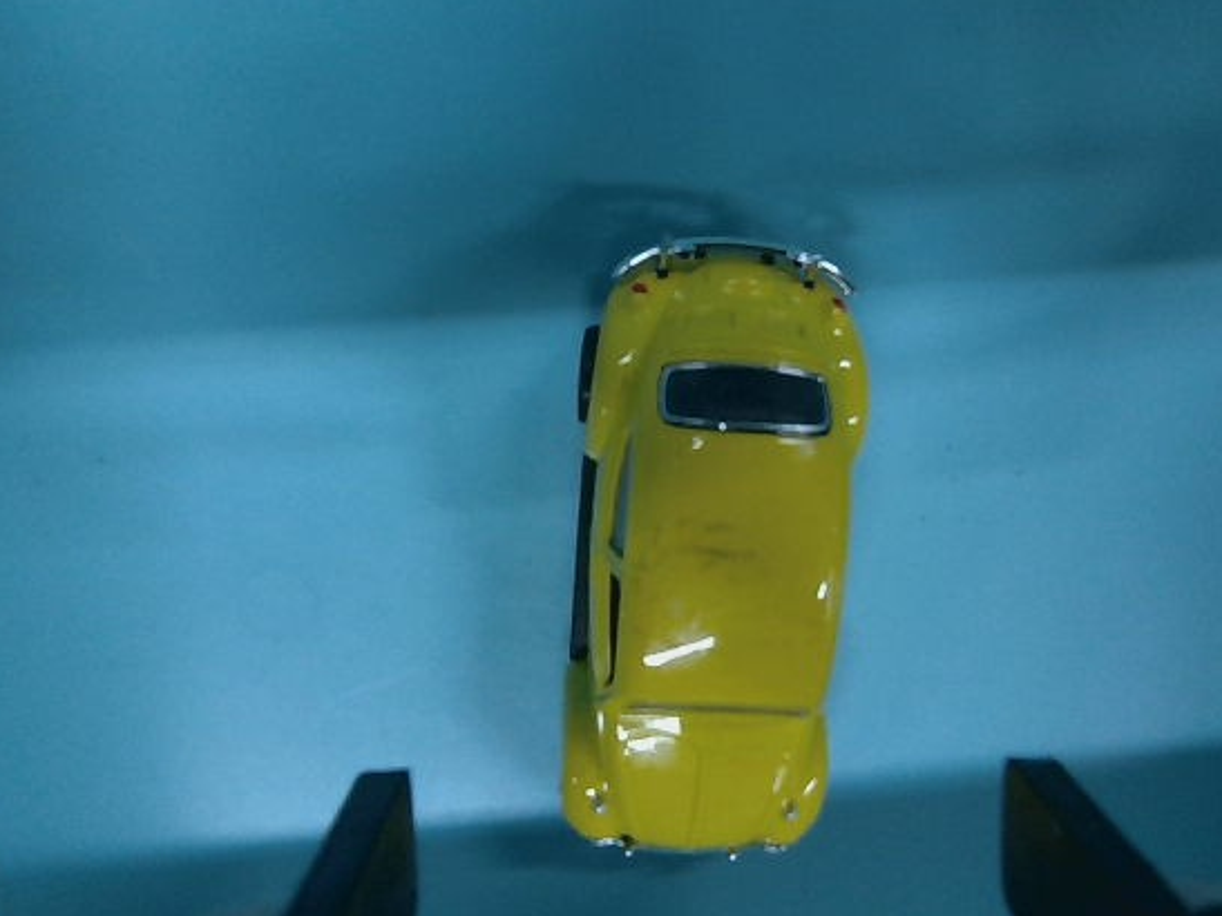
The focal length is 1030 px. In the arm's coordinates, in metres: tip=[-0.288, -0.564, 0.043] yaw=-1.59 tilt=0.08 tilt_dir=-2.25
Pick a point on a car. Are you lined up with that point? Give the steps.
Car: pixel (722, 385)
Going straight down, the gripper lands at: (704, 801)
Offset right in the picture ≈ 0.003 m
Offset up in the picture ≈ 0.065 m
Picture right, in the arm's axes = (cos(yaw), sin(yaw)) = (cos(-1.59), sin(-1.59)) = (-0.019, -1.000)
Picture up, in the arm's axes = (-sin(yaw), cos(yaw)) = (1.000, -0.019)
Move = offset right × picture right + offset up × picture up = 0.003 × (-0.019, -1.000) + 0.065 × (1.000, -0.019) = (0.065, -0.004) m
Goal = tip + move = (-0.288, -0.564) + (0.065, -0.004) = (-0.223, -0.568) m
Distance to move = √(0.065² + (-0.004)²) = 0.065 m
Lined up (within 0.02 m)? 0.065 ≥ 0.02, so no
